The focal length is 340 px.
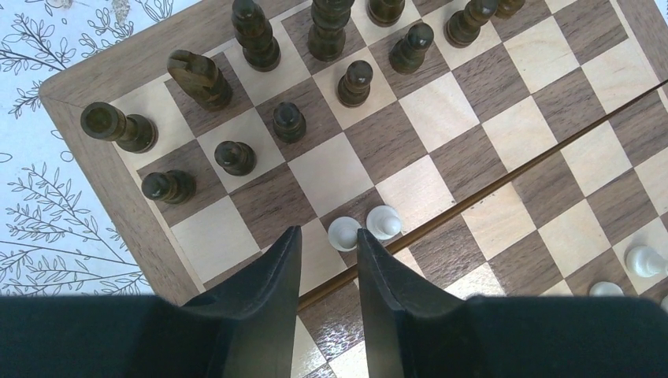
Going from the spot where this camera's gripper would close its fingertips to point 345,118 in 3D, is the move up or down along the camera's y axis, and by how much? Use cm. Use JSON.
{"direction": "up", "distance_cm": 5.4}

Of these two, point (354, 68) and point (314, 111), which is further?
point (314, 111)

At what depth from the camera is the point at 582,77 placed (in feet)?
0.56

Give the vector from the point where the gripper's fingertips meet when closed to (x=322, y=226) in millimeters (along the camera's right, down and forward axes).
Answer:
(-4, -3, 10)

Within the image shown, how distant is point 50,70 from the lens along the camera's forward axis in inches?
6.84

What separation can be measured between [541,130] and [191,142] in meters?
0.17

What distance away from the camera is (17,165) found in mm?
173

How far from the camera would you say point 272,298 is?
0.258 feet

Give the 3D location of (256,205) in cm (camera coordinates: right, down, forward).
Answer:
(-3.7, 0.6, 15.7)

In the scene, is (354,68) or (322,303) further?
(322,303)

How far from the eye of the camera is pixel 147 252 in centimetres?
15.3

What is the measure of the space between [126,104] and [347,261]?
0.12 meters

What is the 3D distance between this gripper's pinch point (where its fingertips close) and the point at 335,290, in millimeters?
30

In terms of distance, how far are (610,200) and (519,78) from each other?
3.10 inches

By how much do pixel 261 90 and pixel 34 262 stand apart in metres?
0.15

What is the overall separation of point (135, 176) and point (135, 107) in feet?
0.10

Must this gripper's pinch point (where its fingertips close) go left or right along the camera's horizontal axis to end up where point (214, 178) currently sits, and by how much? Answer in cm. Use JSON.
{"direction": "left", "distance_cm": 5.4}

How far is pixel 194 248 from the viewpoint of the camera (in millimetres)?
155

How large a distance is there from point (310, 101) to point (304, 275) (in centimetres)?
8.2

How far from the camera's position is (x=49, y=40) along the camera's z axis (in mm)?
174

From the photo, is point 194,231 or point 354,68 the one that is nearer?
point 354,68

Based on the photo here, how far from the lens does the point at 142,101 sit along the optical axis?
15.4 cm

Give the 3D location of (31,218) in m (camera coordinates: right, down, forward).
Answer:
(-0.157, 0.013, 0.173)

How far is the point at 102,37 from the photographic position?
0.18 meters

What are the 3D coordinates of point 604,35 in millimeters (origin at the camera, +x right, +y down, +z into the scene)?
(138, -81, 172)
